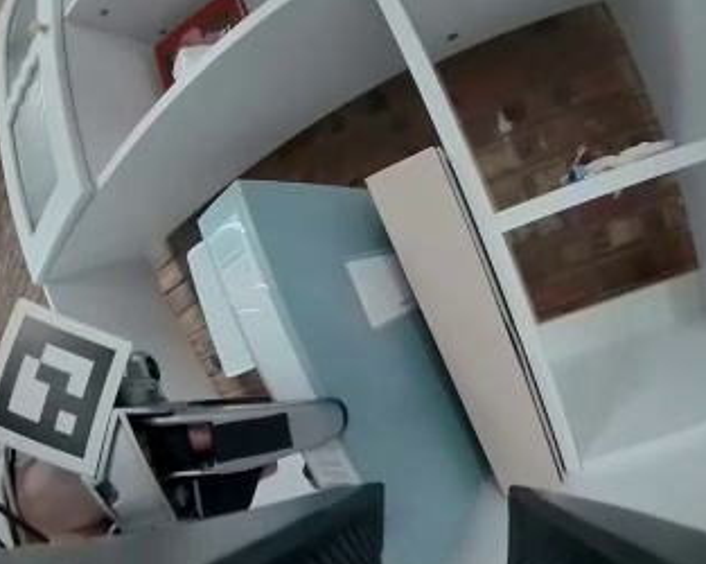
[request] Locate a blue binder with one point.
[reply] (341, 335)
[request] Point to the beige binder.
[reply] (452, 310)
